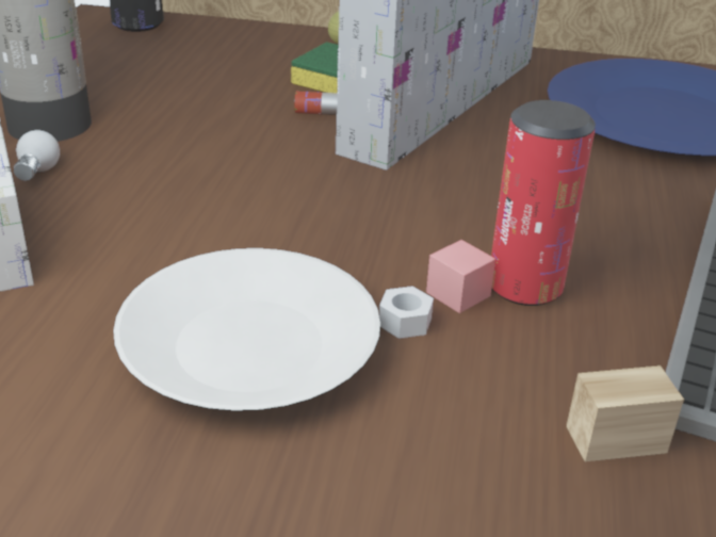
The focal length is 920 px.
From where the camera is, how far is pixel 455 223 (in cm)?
73.1

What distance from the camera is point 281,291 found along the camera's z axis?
0.631 m

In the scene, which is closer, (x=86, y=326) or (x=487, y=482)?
(x=487, y=482)

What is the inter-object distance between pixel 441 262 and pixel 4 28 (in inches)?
16.88

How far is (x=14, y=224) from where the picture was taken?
2.001ft

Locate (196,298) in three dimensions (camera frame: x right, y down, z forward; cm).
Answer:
(-10.9, 2.1, 61.9)

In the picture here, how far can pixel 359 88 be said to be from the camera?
0.776 m

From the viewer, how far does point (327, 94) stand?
2.897 ft

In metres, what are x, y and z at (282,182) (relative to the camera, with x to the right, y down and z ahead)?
(-0.064, -0.073, 0.777)

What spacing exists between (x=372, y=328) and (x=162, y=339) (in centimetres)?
13.4

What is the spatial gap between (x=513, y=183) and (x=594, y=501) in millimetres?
208

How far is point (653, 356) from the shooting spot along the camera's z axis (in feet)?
1.967

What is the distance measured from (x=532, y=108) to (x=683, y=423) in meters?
0.215

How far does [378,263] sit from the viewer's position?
26.72 inches

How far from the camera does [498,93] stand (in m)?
0.952

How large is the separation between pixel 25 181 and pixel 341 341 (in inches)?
13.53

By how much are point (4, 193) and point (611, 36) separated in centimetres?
91.9

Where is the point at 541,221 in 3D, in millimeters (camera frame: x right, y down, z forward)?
(119, -31, 598)

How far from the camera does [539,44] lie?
128.6 centimetres

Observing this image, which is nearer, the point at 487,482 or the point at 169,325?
the point at 487,482
